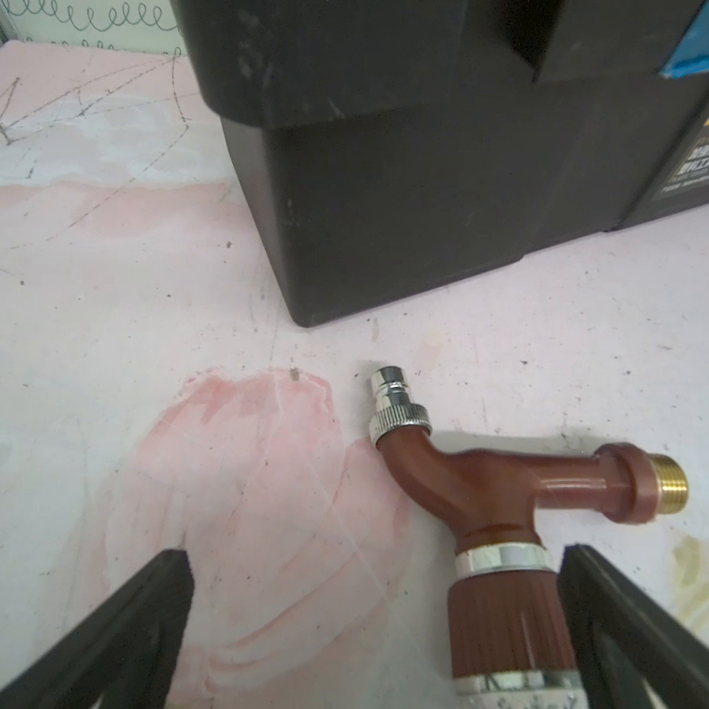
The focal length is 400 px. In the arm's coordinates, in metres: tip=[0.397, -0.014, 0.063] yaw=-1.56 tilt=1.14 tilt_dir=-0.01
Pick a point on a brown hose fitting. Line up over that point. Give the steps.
Brown hose fitting: pixel (491, 485)
Where the gripper would land: (367, 601)
Offset right in the image ≈ 0.040 m
Offset up in the image ≈ 0.029 m
Image right, in the arm's axes = (cos(yaw), sin(yaw)) = (cos(-1.56), sin(-1.56)) = (0.011, -1.000)
Image up, in the arm's axes = (-sin(yaw), cos(yaw)) = (1.000, 0.011)
Move = offset right × image right + offset up × image up = 0.040 × (0.011, -1.000) + 0.029 × (1.000, 0.011) = (0.029, -0.040) m
New position = tip + move = (0.397, -0.014) + (0.029, -0.040) = (0.426, -0.054) m
Length of the move = √(0.029² + (-0.040)²) = 0.049 m
Already lined up (within 0.02 m)? 0.049 ≥ 0.02, so no
